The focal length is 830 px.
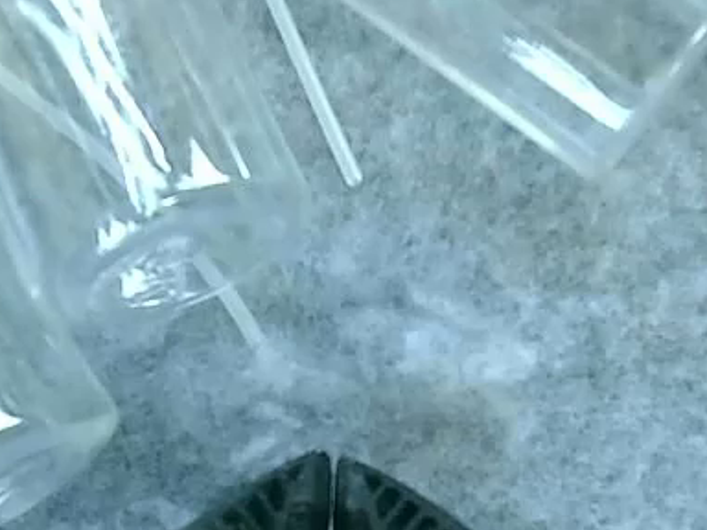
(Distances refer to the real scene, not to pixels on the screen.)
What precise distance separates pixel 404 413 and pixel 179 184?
5.5 centimetres

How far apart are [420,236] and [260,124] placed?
0.034m

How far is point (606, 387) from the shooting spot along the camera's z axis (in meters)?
0.132

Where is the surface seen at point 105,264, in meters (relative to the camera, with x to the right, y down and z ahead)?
(-0.042, 0.000, 0.145)

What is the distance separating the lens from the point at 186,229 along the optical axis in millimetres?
145

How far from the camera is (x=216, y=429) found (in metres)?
0.137

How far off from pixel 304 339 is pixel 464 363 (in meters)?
0.027

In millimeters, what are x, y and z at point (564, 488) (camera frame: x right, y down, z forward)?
(34, 36, 130)

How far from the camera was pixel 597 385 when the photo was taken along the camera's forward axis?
0.133 meters

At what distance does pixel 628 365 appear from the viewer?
5.23 inches

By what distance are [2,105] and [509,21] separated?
0.090 meters

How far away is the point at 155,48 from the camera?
0.151 m

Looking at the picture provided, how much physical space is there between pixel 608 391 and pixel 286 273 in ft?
0.187

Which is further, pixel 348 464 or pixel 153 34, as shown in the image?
pixel 153 34

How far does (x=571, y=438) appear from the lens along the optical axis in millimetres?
131

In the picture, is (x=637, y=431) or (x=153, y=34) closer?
(x=637, y=431)

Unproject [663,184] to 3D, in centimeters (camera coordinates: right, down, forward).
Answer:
(5.2, -1.3, 13.8)

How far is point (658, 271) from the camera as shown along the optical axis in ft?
0.444

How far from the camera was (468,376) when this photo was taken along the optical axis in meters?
0.135

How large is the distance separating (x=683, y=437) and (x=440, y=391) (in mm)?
40
